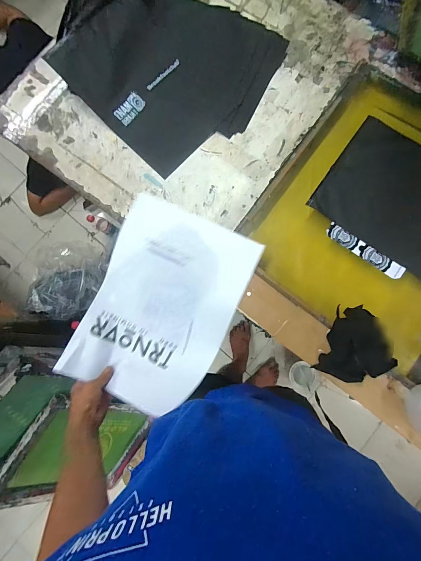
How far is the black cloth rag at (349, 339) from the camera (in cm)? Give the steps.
Edges: (312, 366), (397, 366)
True size ≈ 16.2 cm
Apparent size = 397 - 312 = 85 px
Focal length ≈ 280 px
Depth = focal length * true size / apparent size = 280 * 16.2 / 85 = 53.4 cm
